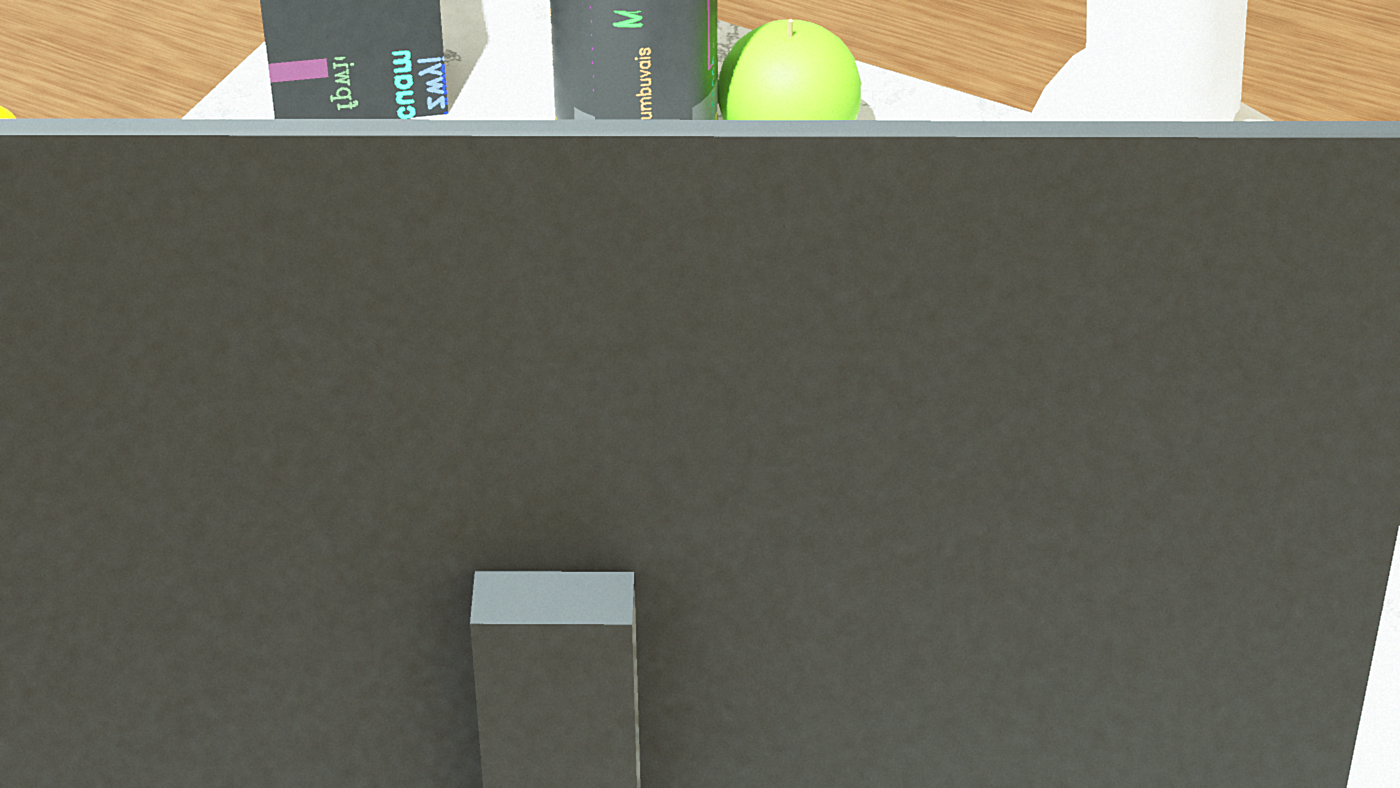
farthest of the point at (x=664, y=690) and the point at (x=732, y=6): the point at (x=732, y=6)
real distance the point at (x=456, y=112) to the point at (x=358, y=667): 0.7 meters
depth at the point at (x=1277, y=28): 3.2 meters
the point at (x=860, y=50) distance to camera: 3.1 meters
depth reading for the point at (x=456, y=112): 1.7 meters
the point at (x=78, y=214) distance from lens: 1.0 meters
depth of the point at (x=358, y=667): 1.1 meters
